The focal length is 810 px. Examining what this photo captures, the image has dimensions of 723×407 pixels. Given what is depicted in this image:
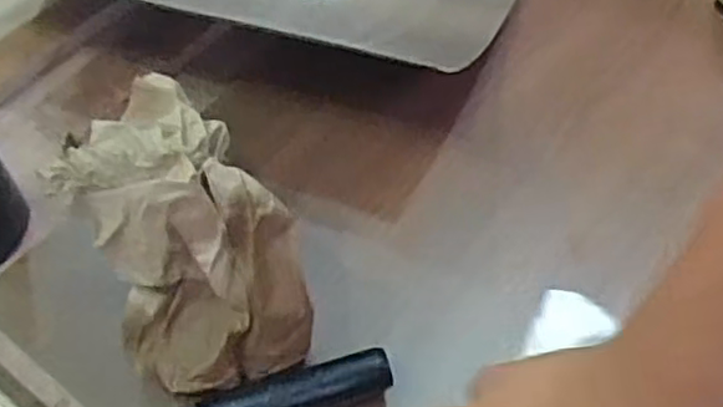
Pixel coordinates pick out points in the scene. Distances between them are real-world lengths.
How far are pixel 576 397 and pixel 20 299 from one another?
37.3 centimetres

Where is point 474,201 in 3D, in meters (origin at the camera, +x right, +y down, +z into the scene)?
(0.079, -0.002, 0.565)

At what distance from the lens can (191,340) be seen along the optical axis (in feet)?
1.438

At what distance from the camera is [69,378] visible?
49.9 cm

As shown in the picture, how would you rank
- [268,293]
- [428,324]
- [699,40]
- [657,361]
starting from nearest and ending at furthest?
1. [657,361]
2. [268,293]
3. [428,324]
4. [699,40]

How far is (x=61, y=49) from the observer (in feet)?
2.206

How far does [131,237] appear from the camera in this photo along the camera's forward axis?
0.406 meters

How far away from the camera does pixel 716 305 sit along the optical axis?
0.934ft

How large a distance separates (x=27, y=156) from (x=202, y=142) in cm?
26.0

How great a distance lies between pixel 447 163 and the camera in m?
0.581

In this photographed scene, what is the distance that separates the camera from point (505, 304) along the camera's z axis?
526mm

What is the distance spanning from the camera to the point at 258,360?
443 mm

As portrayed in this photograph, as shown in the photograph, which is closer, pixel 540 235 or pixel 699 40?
pixel 540 235

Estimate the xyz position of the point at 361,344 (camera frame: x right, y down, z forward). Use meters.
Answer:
(0.000, 0.088, 0.511)

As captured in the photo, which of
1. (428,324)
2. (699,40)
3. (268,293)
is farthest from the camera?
(699,40)

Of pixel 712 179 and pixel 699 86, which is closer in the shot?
pixel 712 179

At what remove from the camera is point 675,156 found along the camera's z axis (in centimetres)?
57.9

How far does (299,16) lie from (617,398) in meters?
0.371

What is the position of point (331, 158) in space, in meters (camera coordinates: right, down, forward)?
(-0.021, -0.032, 0.580)

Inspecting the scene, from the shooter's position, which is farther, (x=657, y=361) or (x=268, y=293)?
(x=268, y=293)

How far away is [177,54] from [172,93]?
201mm

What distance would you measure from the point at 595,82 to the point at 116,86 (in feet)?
1.220

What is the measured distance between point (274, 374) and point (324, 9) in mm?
260
